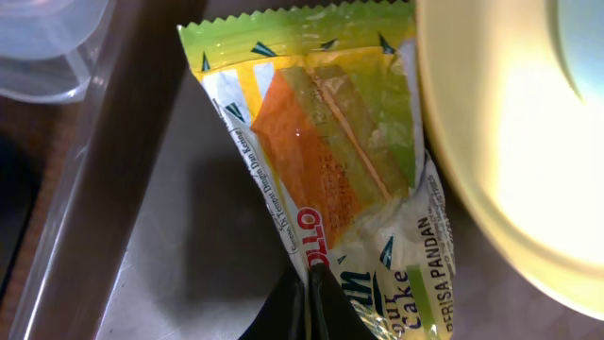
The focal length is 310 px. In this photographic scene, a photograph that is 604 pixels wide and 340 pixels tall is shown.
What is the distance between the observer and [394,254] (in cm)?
8.5

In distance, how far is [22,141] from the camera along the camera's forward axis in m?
0.080

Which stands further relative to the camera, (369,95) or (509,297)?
(509,297)

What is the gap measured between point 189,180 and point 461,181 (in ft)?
0.262

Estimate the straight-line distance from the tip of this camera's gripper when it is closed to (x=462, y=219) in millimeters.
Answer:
57

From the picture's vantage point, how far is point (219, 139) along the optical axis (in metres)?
0.087

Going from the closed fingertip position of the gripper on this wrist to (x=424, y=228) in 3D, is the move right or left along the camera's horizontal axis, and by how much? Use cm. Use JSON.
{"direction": "right", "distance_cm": 3.4}

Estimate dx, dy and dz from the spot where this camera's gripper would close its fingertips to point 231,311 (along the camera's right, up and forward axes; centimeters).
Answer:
(-2.2, -1.1, 0.1)

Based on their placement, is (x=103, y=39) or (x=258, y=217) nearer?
(x=103, y=39)

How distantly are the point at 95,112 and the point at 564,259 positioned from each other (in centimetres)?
14.7

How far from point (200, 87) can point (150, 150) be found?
0.022 metres

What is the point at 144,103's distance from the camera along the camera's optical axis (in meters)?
0.079

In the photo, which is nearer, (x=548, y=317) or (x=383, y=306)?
(x=383, y=306)

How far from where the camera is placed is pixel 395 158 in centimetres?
8.4

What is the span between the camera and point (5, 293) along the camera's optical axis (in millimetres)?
85

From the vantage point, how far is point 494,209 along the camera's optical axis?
9.4cm

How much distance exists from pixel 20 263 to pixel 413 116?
117mm

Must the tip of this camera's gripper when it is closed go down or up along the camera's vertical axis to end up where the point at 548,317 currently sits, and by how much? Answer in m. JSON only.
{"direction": "down", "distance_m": 0.021}

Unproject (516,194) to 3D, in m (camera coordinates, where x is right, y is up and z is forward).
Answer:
(0.067, -0.007, 0.096)

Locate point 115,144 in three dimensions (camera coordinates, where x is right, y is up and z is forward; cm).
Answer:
(-4.9, 0.7, 7.8)

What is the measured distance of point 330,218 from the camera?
8.3 cm

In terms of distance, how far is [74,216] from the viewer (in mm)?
78

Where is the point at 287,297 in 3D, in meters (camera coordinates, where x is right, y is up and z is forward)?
(-0.004, -0.030, 0.071)

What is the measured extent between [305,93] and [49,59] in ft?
0.209

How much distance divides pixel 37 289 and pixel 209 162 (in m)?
0.055
